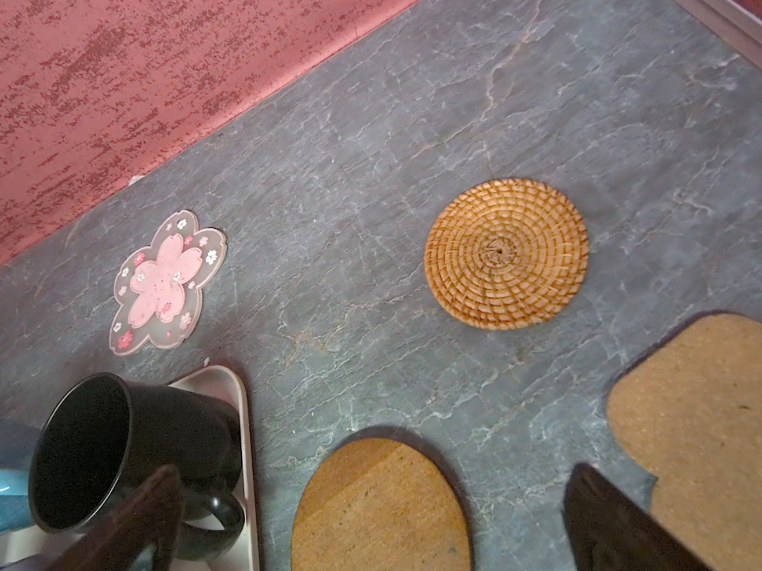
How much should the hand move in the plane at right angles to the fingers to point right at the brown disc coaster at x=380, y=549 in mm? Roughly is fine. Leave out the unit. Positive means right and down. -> [6, 142]
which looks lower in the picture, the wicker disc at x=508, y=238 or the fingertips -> The fingertips.
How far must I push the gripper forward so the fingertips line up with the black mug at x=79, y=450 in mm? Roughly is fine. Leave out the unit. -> 114
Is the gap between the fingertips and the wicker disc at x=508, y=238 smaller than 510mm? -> Yes.
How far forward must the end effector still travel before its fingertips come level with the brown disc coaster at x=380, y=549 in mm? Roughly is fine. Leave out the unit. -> 69
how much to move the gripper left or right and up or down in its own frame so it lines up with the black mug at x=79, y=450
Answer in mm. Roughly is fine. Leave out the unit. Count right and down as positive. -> [-189, 122]
